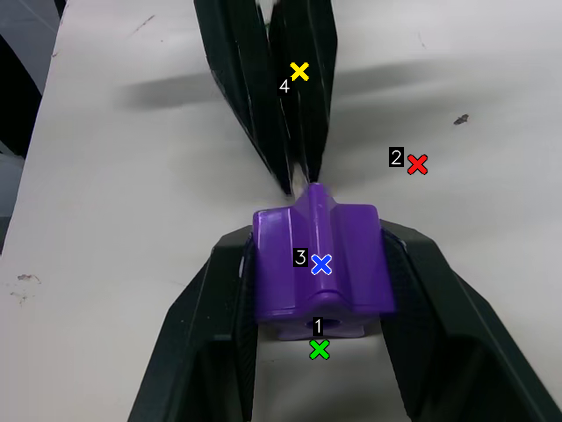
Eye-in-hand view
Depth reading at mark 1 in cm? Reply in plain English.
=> Somewhere near 9.0 centimetres.
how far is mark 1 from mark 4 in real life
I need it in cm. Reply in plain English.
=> Around 7.4 centimetres, point to point.
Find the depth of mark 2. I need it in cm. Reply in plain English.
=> It's 11.6 centimetres away.
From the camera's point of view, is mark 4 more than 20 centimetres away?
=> no
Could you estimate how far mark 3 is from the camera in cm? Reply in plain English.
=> Roughly 7.0 centimetres.
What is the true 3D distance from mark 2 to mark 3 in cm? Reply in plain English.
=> It comes to 6.5 centimetres.
